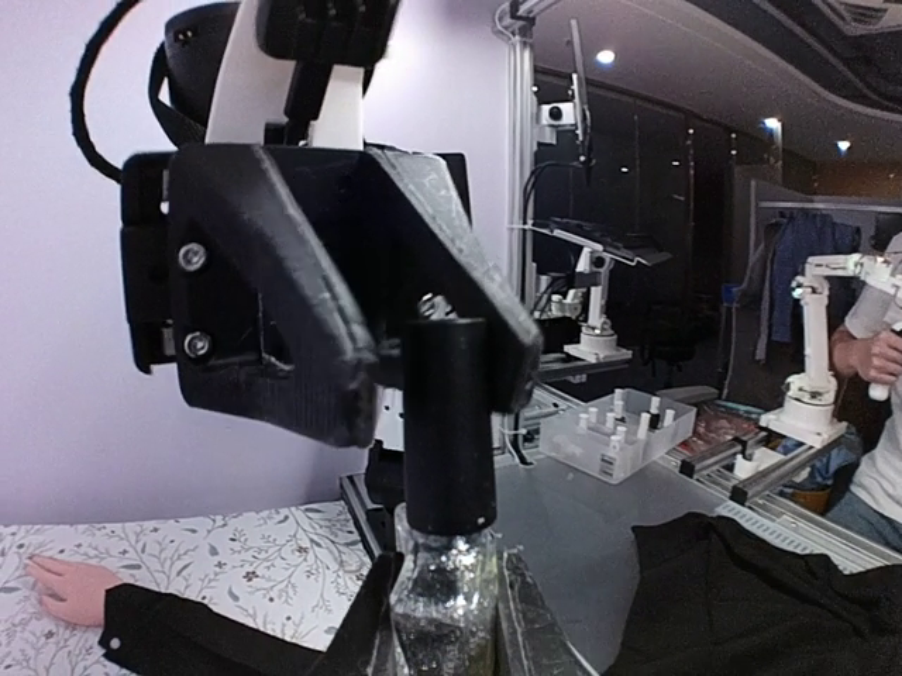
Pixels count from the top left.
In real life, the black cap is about 1.4 inches long.
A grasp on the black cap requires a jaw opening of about 0.5 inches.
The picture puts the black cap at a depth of 2.9 inches.
